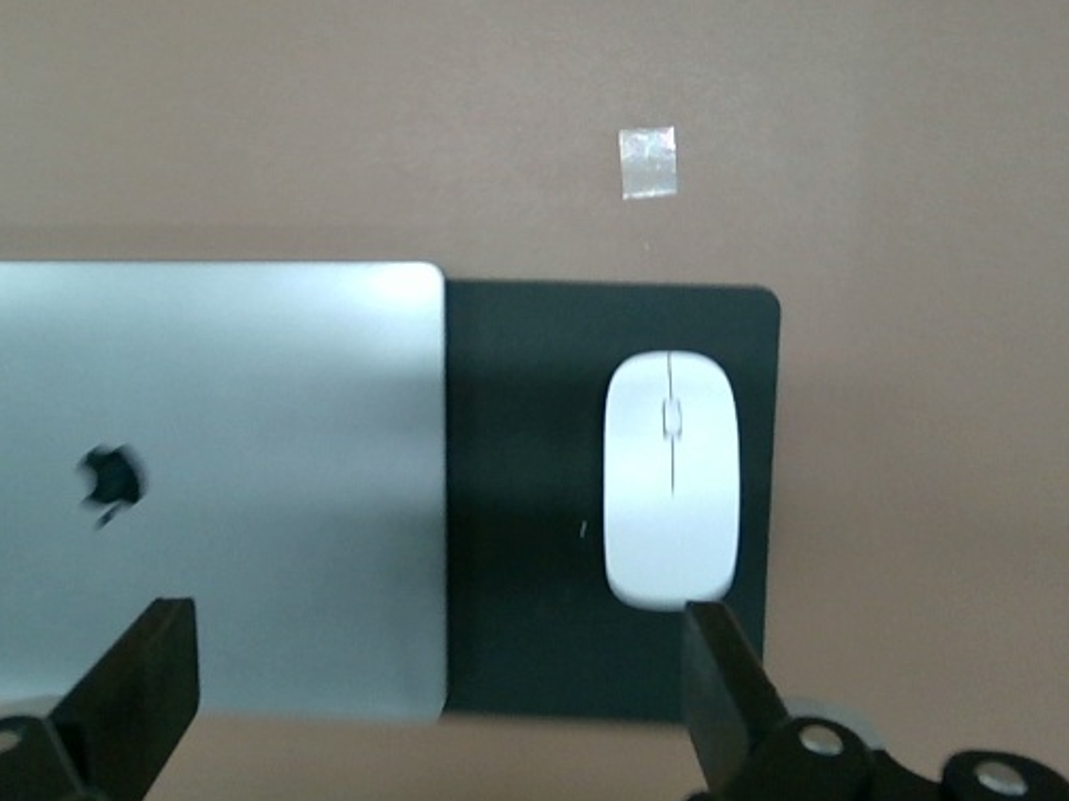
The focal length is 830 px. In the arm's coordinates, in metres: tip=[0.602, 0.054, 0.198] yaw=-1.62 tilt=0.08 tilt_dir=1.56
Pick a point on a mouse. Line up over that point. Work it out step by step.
Mouse: pixel (672, 457)
Going straight down, the gripper lands at: (508, 403)
Error right in the picture ≈ 0.073 m
Error up in the picture ≈ -0.024 m
Picture right, in the arm's axes = (cos(yaw), sin(yaw)) = (cos(-1.62), sin(-1.62)) = (-0.049, -0.999)
Picture up, in the arm's axes = (-sin(yaw), cos(yaw)) = (0.999, -0.049)
Move = error right × picture right + error up × picture up = 0.073 × (-0.049, -0.999) + (-0.024) × (0.999, -0.049) = (-0.028, -0.072) m
Target = tip + move = (0.602, 0.054) + (-0.028, -0.072) = (0.574, -0.018) m
Length of the move = √((-0.028)² + (-0.072)²) = 0.077 m
Lined up already (within 0.02 m)? 0.077 ≥ 0.02, so no
